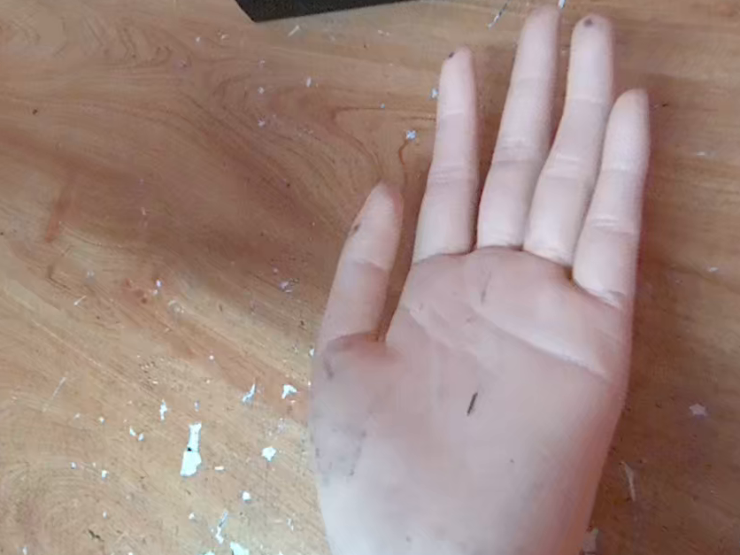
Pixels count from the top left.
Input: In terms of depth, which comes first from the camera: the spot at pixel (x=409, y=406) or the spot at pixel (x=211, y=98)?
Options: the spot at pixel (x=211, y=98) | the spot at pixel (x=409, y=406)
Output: the spot at pixel (x=409, y=406)
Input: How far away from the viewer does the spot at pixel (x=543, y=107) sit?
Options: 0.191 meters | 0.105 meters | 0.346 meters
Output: 0.191 meters
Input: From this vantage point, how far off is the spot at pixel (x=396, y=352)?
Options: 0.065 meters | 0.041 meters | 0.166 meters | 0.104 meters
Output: 0.166 meters
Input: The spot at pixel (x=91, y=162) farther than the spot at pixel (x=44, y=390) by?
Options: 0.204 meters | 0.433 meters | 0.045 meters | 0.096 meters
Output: 0.045 meters
